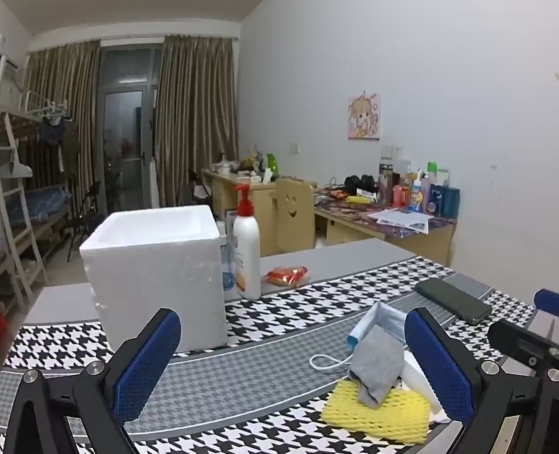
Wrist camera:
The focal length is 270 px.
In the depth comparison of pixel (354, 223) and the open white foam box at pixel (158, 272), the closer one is the open white foam box at pixel (158, 272).
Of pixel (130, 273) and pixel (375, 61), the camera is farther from pixel (375, 61).
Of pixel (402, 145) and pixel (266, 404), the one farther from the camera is pixel (402, 145).
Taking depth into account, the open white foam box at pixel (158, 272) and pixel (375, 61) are 177.2 cm apart.
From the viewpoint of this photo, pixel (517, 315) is 35.3 cm away.
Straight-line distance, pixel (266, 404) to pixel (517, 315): 48.9 cm.
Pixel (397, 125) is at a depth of 139.3 cm.
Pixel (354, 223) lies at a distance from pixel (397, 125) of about 80.7 cm.
